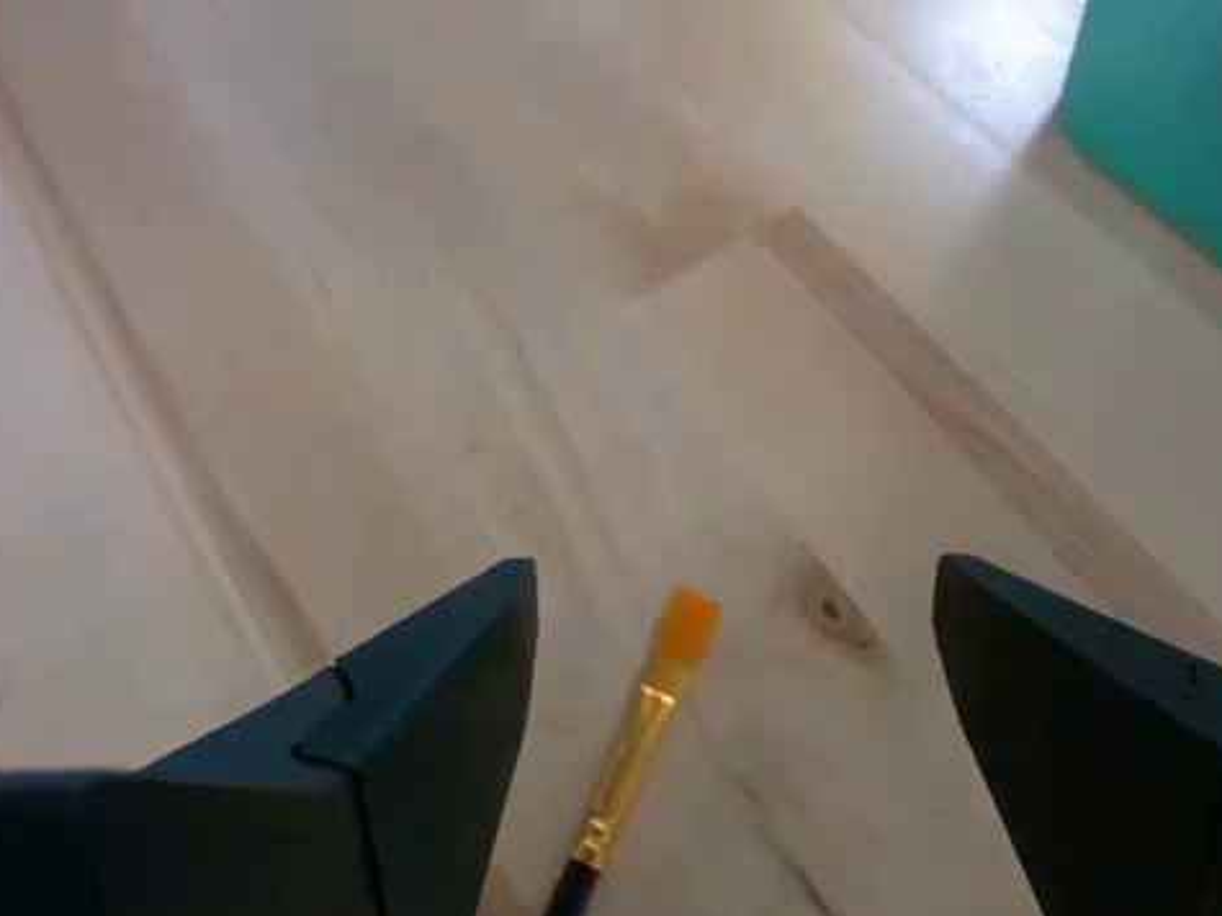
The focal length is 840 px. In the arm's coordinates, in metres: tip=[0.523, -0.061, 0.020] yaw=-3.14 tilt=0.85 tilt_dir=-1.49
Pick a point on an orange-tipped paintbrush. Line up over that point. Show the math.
Orange-tipped paintbrush: pixel (636, 734)
Going straight down, the gripper lands at: (756, 644)
Gap right in the image ~ -0.019 m
Gap up in the image ~ -0.014 m
Image right, in the arm's axes = (cos(yaw), sin(yaw)) = (cos(-3.14), sin(-3.14)) = (-1.000, -0.002)
Image up, in the arm's axes = (-sin(yaw), cos(yaw)) = (0.002, -1.000)
Move = gap right * image right + gap up * image up = -0.019 * (-1.000, -0.002) + (-0.014) * (0.002, -1.000) = (0.019, 0.014) m
Goal = tip + move = (0.523, -0.061) + (0.019, 0.014) = (0.542, -0.047) m
Length of the move = sqrt(0.019**2 + 0.014**2) = 0.024 m
Lined up before moving (within 0.02 m)? 0.024 >= 0.02, so no
